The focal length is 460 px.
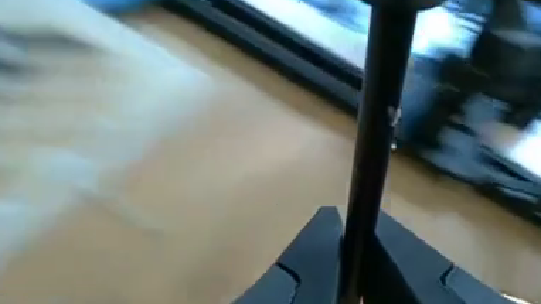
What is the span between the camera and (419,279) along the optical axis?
6.8cm

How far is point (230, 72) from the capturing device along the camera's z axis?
1.748 ft

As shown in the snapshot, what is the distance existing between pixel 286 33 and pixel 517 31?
284 mm

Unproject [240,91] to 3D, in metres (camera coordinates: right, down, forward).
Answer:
(-0.033, -0.068, 0.516)

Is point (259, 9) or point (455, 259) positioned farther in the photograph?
point (259, 9)

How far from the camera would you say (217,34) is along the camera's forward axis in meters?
0.574

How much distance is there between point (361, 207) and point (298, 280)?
2.1 centimetres

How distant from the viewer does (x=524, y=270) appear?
44.6 centimetres

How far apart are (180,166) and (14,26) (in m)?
0.186

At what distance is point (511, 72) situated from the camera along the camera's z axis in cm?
42.1

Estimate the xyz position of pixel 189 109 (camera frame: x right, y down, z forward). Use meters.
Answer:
(-0.082, -0.043, 0.474)

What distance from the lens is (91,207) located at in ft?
1.207

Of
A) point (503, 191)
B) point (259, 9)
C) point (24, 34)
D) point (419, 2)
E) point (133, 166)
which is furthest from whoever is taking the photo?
point (259, 9)

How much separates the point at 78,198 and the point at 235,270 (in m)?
0.136

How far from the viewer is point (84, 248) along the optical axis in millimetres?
344

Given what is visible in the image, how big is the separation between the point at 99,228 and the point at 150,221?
3.8 centimetres

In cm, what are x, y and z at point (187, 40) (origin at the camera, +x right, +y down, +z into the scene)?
(-9.7, -13.3, 55.2)

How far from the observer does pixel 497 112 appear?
62.2cm

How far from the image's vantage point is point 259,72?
21.60 inches

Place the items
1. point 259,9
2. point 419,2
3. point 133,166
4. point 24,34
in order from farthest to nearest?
point 259,9
point 133,166
point 24,34
point 419,2

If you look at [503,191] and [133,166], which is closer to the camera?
[133,166]

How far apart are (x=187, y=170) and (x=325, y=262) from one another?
35.5 cm

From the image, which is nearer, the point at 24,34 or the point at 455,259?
the point at 24,34
